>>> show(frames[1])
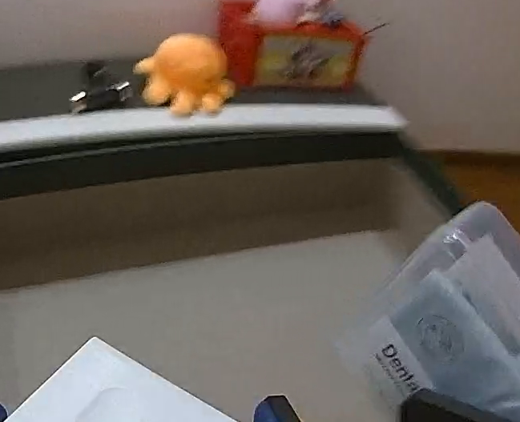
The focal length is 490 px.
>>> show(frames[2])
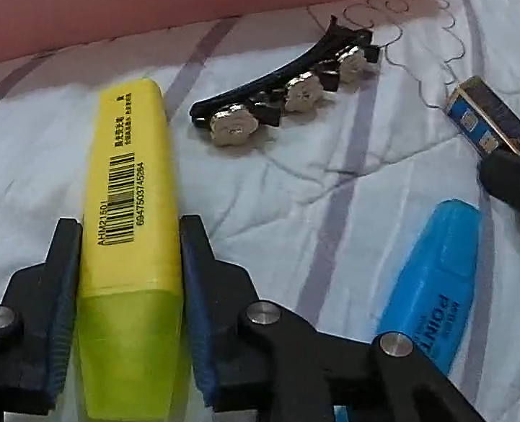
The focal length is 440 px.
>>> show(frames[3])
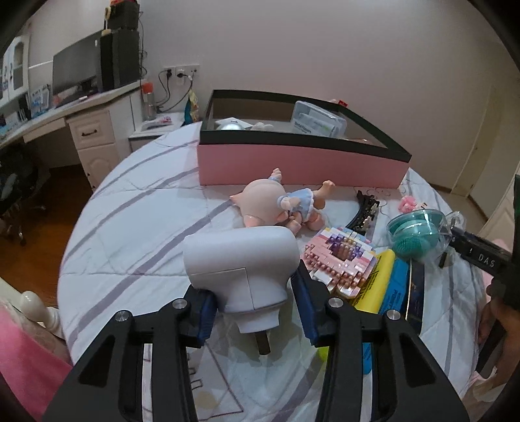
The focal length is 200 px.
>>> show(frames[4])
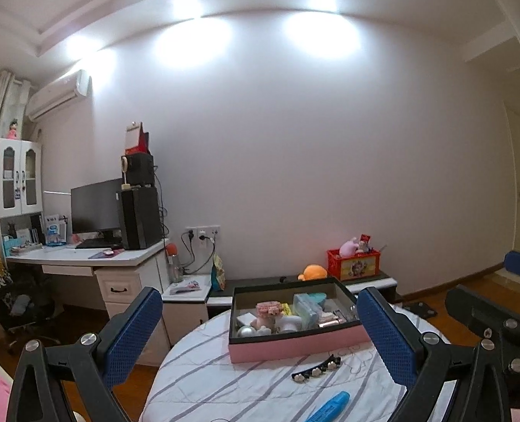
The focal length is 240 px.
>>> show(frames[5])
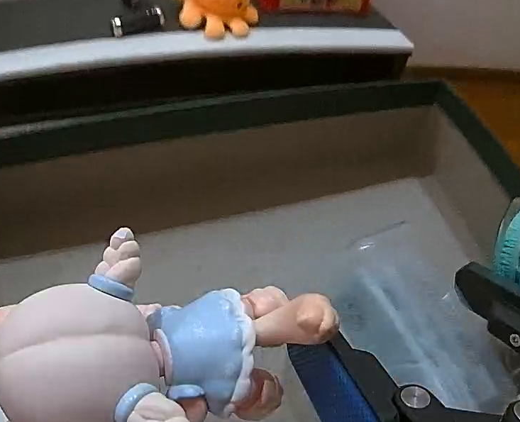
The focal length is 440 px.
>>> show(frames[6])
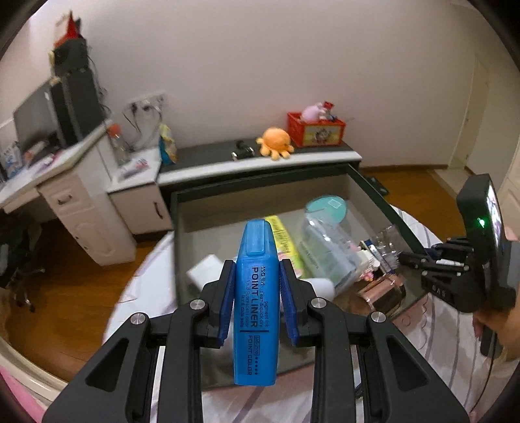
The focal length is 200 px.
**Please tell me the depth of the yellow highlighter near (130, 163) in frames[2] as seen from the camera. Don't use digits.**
Twelve centimetres

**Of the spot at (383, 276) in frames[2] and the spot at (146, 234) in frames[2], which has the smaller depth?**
The spot at (146, 234) in frames[2]

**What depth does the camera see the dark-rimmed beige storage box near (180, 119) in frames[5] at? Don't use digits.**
Nineteen centimetres

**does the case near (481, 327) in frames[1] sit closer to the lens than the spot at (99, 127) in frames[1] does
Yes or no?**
Yes

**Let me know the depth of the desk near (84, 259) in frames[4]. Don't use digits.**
One hundred seven centimetres

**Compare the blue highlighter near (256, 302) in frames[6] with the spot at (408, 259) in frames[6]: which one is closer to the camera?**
The blue highlighter near (256, 302) in frames[6]

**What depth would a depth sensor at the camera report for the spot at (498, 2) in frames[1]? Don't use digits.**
One hundred fifty-four centimetres

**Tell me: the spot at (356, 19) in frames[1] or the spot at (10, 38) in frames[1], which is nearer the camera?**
The spot at (10, 38) in frames[1]

